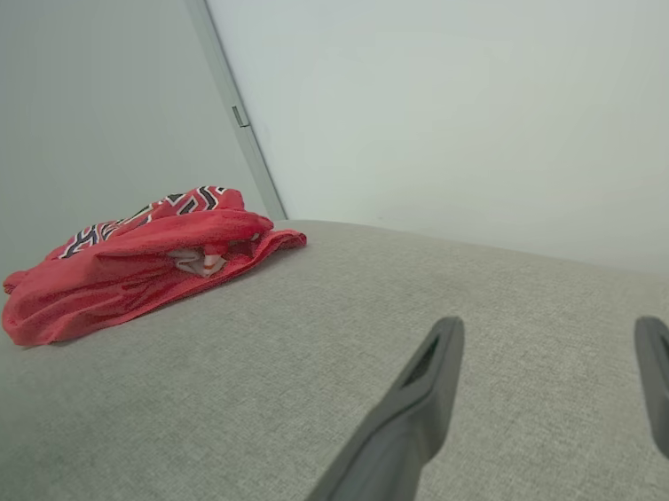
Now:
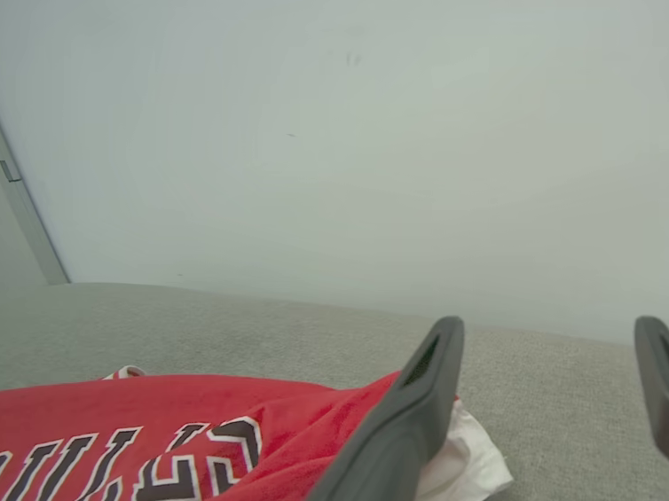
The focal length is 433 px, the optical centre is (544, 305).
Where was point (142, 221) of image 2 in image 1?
[348, 162]
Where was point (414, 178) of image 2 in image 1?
[630, 103]
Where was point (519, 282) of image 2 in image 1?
out of view
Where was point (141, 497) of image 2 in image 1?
out of view
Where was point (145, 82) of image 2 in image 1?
[352, 14]
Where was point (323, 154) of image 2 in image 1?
[525, 80]
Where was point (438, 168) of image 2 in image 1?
[663, 88]
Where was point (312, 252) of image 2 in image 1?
[505, 194]
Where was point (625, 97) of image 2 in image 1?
out of view
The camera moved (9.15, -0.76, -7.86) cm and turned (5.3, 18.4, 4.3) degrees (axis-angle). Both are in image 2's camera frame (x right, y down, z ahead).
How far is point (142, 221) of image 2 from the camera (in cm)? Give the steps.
In image 1: (348, 162)
Lens distortion: too large to triangulate
Estimated depth: about 65.8 cm
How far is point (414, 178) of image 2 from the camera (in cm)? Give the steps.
In image 1: (630, 103)
Lens distortion: small
Corrected for the turn = (630, 103) rotated by (-5.3, -18.4, -4.3) degrees = (476, 151)
Shift in x = 476 - 414 = 62 px
Pixels from centre = 476 - 544 = -68 px
Depth = (focal length * move right - pixels from centre * move ahead) / shift = (433 * 9.15 - (-68) * (-7.86)) / 62 = (3961.95 - 534.48) / 62 = 3427.47 / 62 = 55.3 cm
